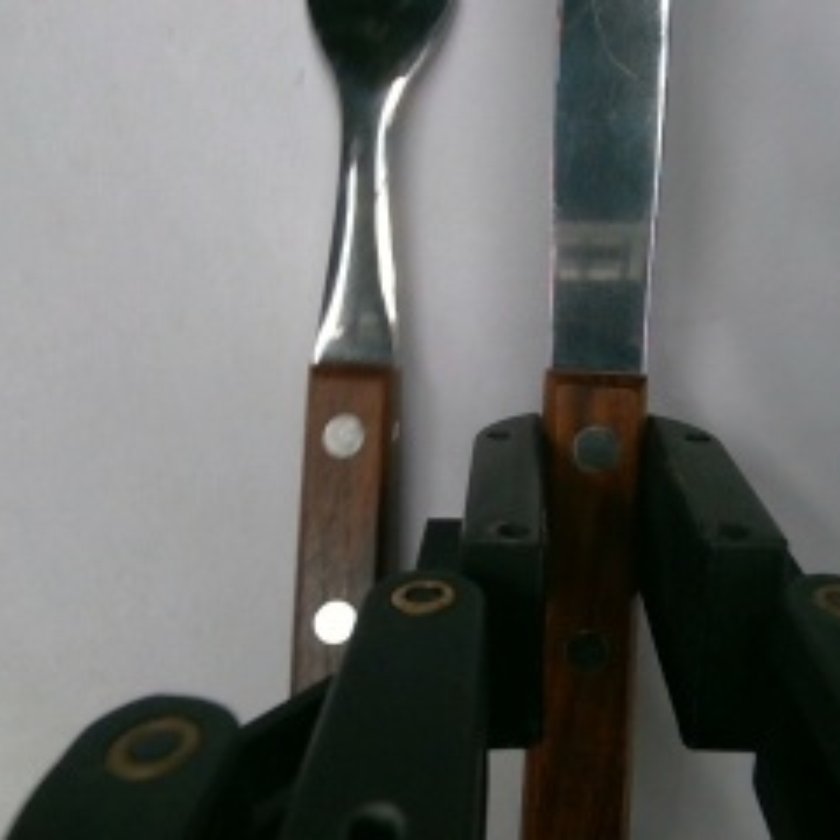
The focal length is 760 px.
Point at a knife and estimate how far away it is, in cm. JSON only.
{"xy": [579, 628], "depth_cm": 8.9}
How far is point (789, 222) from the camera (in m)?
0.11
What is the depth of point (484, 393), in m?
0.11
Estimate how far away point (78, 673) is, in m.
0.12
